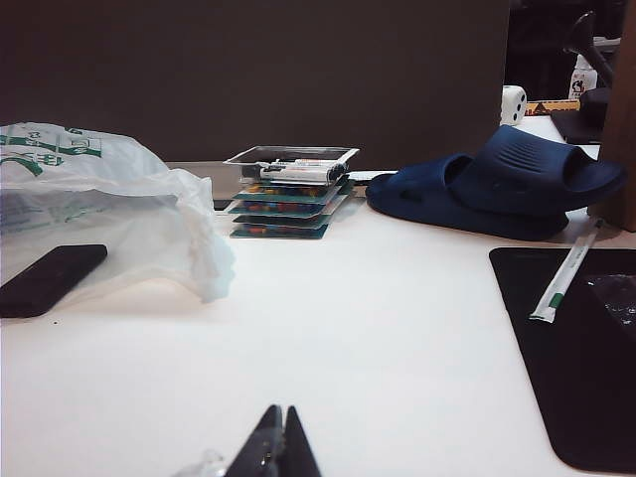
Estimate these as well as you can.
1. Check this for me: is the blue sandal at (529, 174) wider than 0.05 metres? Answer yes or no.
yes
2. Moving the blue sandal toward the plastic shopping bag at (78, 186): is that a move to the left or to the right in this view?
left
